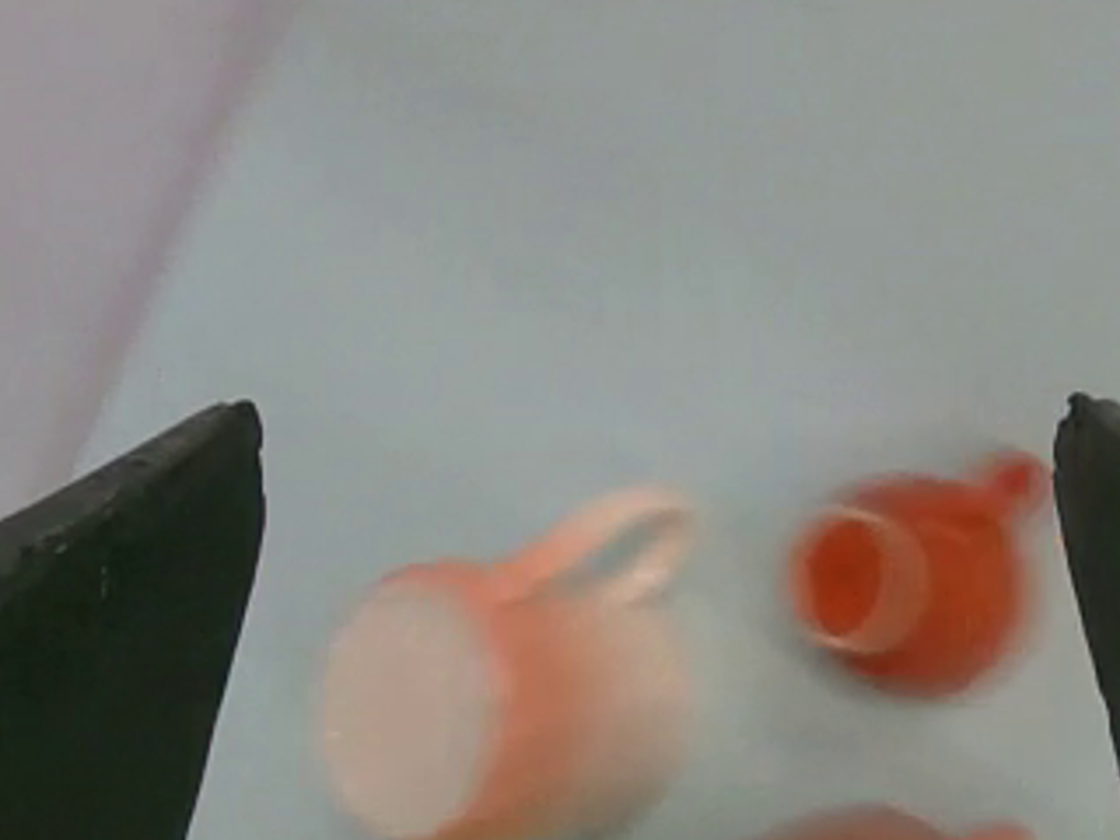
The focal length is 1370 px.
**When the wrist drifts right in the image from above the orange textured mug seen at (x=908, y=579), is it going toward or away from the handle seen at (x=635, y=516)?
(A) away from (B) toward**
A

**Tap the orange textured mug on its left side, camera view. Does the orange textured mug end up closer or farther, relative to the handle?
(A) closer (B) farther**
B

